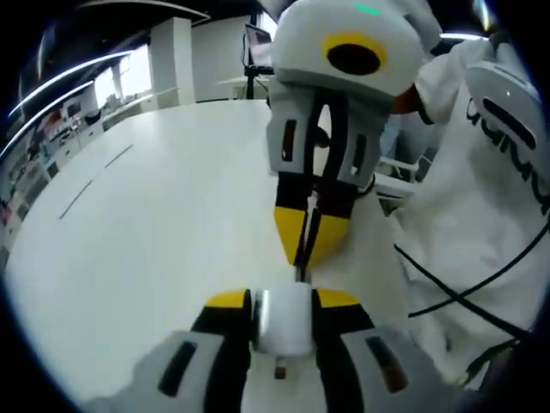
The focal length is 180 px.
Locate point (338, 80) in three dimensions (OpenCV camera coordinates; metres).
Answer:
(0.031, -0.065, 0.075)

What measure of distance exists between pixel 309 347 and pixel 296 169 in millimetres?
105

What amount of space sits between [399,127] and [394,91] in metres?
0.910

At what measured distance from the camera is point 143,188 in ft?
0.734

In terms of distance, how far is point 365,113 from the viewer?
0.316 ft

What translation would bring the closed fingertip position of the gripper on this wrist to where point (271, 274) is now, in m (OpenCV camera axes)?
(-0.003, 0.007, 0.019)

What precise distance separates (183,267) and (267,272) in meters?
0.078

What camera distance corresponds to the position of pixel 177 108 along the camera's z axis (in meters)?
0.617

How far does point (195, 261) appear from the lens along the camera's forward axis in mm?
147

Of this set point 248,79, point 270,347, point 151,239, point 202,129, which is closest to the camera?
point 270,347

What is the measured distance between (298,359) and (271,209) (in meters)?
0.150

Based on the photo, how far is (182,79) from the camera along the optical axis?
2962mm

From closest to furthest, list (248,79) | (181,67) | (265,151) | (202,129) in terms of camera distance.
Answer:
(265,151) < (202,129) < (248,79) < (181,67)

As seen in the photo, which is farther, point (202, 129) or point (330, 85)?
point (202, 129)

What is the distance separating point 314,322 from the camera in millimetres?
85

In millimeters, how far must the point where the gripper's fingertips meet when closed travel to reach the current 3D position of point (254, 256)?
37

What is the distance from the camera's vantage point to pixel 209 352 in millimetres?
46

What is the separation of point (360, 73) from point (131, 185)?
332 millimetres

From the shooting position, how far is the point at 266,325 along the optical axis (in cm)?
8.5

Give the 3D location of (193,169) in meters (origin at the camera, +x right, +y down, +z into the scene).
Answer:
(-0.132, -0.055, 0.257)

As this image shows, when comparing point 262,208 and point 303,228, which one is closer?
point 303,228

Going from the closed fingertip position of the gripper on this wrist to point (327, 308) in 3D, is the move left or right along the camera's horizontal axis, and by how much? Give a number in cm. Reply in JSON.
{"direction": "right", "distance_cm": 2.8}

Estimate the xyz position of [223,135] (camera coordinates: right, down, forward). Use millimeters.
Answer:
(-117, -149, 354)

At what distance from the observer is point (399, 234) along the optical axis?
286 millimetres

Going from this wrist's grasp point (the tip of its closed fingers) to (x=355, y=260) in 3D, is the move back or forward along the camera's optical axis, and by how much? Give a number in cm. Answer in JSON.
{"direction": "forward", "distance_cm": 2.8}

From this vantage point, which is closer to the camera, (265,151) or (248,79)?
(265,151)

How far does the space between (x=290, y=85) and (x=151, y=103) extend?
3269mm
